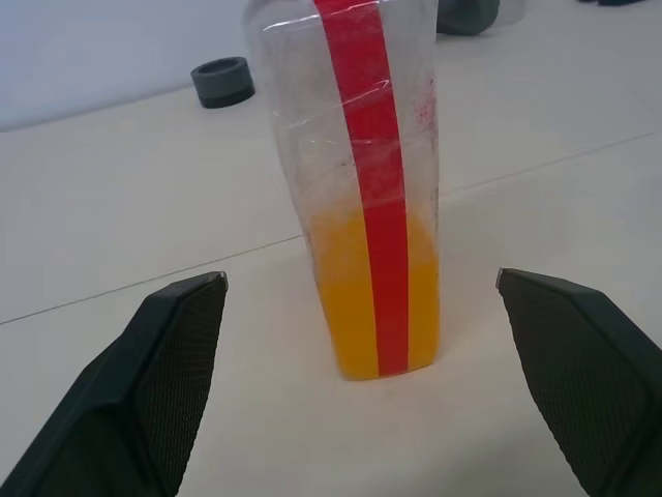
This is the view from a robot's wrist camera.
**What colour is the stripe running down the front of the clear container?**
Red

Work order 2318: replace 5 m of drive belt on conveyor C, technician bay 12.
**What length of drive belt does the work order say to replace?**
The work order says to replace 5 m of drive belt.

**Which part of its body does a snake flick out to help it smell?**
Its tongue

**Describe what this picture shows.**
A clear, tapered container with a red stripe and an orange lower part stands on a pale surface between two dark gripper fingers, with a few dark objects behind it.

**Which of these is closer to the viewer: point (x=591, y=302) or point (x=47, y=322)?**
Point (x=591, y=302).

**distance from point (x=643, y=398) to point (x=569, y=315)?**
About 1.8 centimeters.

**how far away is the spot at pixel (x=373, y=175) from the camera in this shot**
About 11.7 centimeters.

